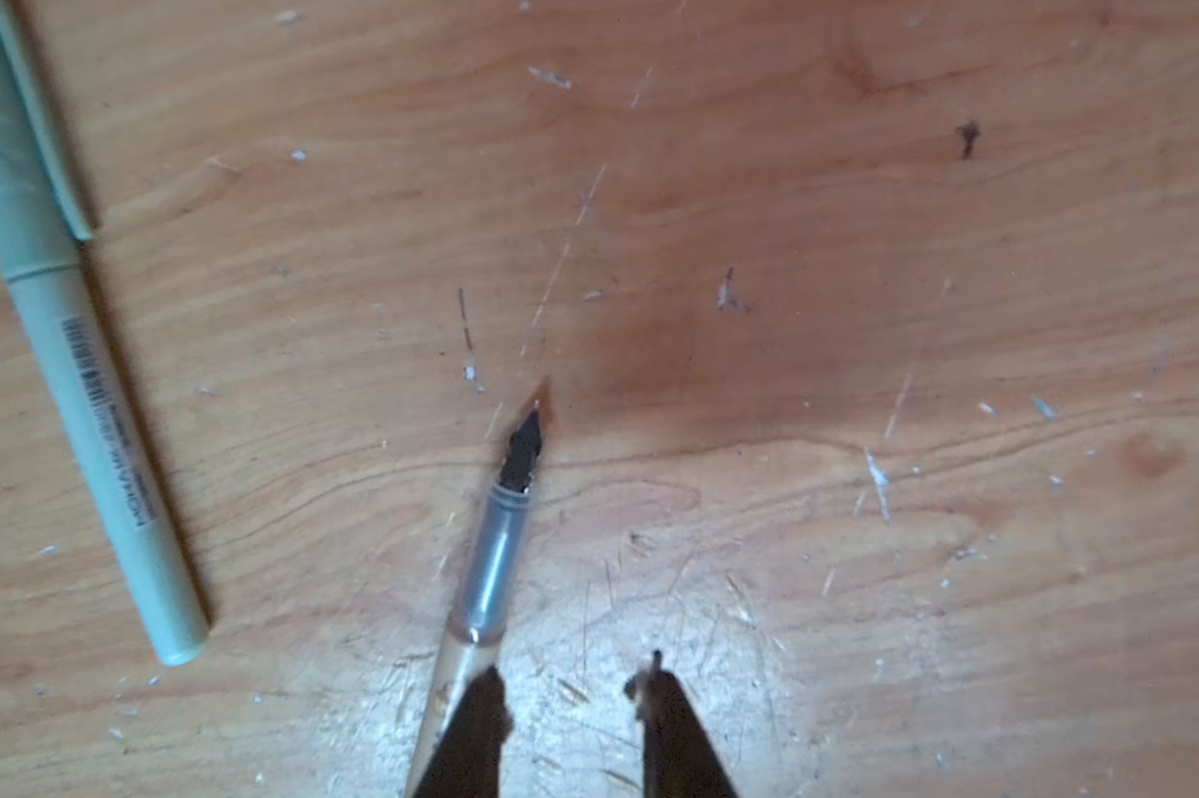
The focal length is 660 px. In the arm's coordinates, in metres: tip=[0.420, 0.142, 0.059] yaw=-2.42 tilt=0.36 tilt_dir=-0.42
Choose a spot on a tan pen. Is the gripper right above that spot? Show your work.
Tan pen: pixel (488, 568)
Where the gripper would land: (597, 566)
Gap right in the image ≈ -0.019 m
Gap up in the image ≈ 0.004 m
Image right, in the arm's axes = (cos(yaw), sin(yaw)) = (cos(-2.42), sin(-2.42)) = (-0.751, -0.661)
Image up, in the arm's axes = (-sin(yaw), cos(yaw)) = (0.661, -0.751)
Move = gap right × image right + gap up × image up = -0.019 × (-0.751, -0.661) + 0.004 × (0.661, -0.751) = (0.017, 0.010) m
New position = tip + move = (0.420, 0.142) + (0.017, 0.010) = (0.437, 0.152) m
Length of the move = √(0.017² + 0.010²) = 0.01972 m
Lined up (within 0.02 m)? 0.01972 < 0.02, so yes
